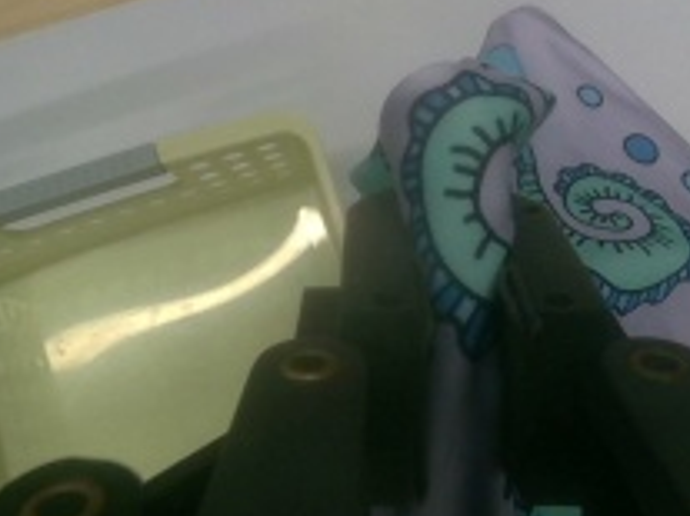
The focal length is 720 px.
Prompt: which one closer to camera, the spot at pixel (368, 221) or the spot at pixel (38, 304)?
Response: spot at pixel (368, 221)

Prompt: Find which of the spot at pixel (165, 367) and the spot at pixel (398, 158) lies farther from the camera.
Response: spot at pixel (165, 367)

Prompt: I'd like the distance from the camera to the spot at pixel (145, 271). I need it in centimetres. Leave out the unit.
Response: 37.3

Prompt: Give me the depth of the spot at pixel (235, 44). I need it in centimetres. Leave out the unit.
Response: 38.2

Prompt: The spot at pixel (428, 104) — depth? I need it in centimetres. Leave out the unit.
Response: 10.1

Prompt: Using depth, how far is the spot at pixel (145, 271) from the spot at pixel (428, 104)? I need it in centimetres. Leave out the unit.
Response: 29.6

